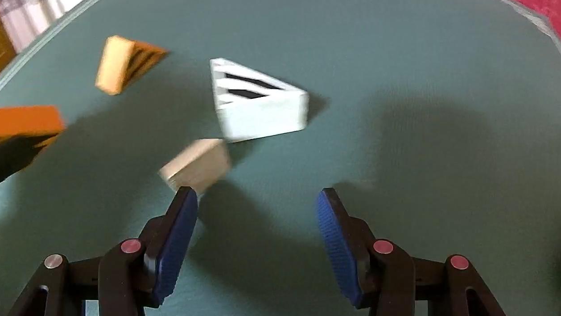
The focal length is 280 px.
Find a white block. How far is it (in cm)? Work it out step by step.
Location: (255, 105)
Opposite edges: (214, 101), (300, 89)
Apparent span = √((300 − 214)² + (101 − 89)²) = 87 px
Physical span ≈ 4.3 cm
Depth = focal length × physical span / apparent span = 280 × 4.3 / 87 = 13.8 cm
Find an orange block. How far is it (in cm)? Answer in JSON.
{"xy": [47, 127], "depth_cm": 12.6}
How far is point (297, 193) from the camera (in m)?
0.132
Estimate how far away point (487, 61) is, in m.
0.187
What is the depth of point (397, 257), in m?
0.067
